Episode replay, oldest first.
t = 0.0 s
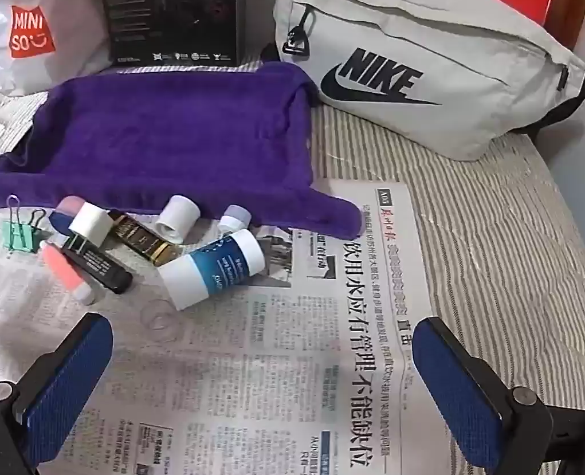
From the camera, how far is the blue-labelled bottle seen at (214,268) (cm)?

24.5

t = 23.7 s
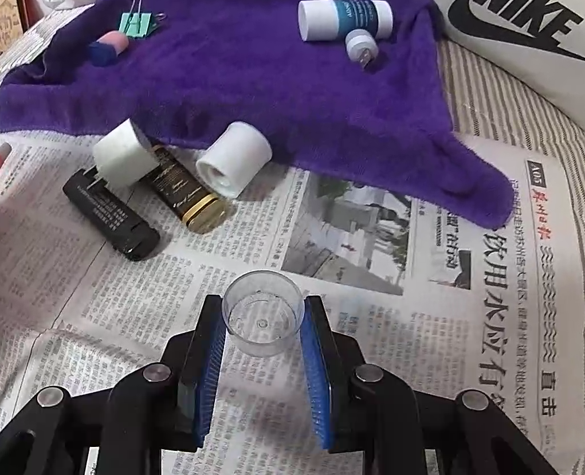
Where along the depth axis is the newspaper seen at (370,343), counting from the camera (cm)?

15.0

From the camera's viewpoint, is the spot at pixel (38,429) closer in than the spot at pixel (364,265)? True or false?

true

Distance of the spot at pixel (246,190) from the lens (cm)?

19.4

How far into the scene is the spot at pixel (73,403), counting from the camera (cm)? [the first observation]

7.3

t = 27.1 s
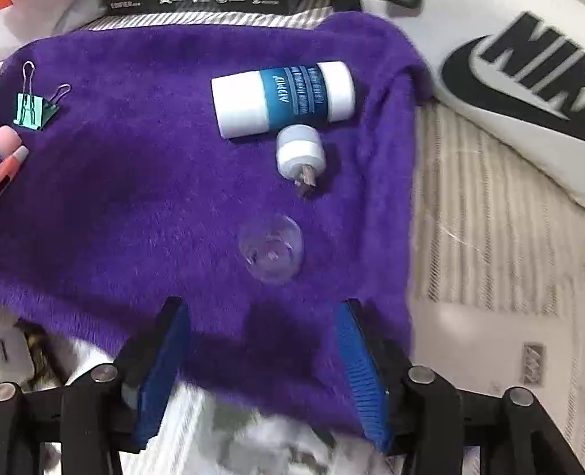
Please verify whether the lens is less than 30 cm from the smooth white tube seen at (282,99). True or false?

true

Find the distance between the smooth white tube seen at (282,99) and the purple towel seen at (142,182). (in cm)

9.2

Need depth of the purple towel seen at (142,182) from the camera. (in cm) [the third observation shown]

18.7

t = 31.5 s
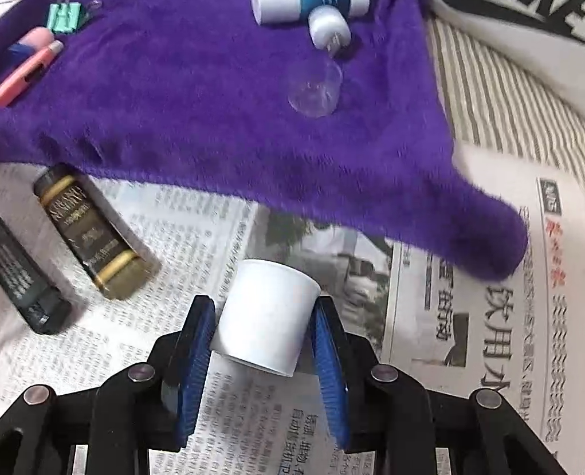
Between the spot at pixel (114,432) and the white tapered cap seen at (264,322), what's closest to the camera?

spot at pixel (114,432)

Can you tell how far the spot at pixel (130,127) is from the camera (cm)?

12.4

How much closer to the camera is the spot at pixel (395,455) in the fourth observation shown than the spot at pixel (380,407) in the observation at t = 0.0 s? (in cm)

16.7

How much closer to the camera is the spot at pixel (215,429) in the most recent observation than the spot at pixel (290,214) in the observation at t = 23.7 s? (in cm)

7.6

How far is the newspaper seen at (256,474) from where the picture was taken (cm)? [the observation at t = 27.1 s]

12.4

